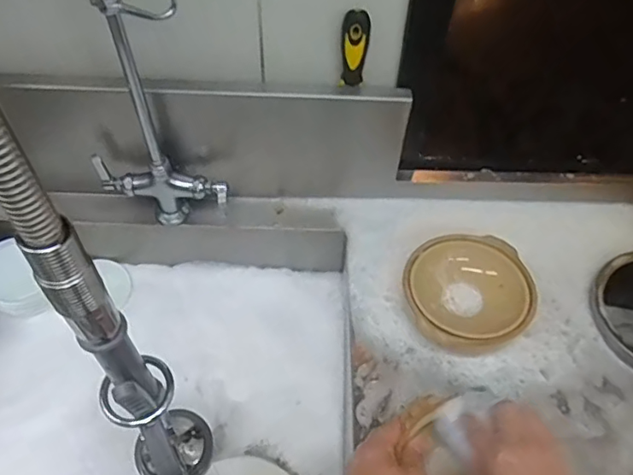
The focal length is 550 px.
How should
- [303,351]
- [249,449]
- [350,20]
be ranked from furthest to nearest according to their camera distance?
1. [303,351]
2. [249,449]
3. [350,20]

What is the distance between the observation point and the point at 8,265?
31.67 inches

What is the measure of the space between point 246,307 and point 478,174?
40.3cm

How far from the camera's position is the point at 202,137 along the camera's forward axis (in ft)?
2.632

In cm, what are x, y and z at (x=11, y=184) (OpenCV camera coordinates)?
(-11.8, -2.0, 21.1)

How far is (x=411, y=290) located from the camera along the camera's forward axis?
692 mm

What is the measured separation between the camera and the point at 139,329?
2.676 ft

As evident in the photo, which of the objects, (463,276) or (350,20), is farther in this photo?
(463,276)

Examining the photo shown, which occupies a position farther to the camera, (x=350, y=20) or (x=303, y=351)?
(x=303, y=351)

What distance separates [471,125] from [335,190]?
225mm

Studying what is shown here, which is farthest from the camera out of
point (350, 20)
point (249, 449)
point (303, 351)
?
point (303, 351)

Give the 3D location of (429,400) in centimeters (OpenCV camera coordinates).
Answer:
(12.2, 17.7, 59.8)

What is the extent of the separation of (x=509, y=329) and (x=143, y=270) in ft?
1.807

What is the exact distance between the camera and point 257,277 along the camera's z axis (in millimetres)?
867

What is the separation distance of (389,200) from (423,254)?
0.427 feet

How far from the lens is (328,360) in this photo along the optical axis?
0.785m

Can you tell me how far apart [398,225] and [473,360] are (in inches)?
8.78

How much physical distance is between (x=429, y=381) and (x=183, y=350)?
14.07 inches

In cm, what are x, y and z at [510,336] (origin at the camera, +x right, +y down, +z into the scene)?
(22.9, 11.7, 65.5)

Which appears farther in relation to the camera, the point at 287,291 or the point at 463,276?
the point at 287,291

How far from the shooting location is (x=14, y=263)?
0.806 meters

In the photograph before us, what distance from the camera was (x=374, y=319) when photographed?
72.2cm

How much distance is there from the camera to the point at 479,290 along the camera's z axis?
72.8 cm
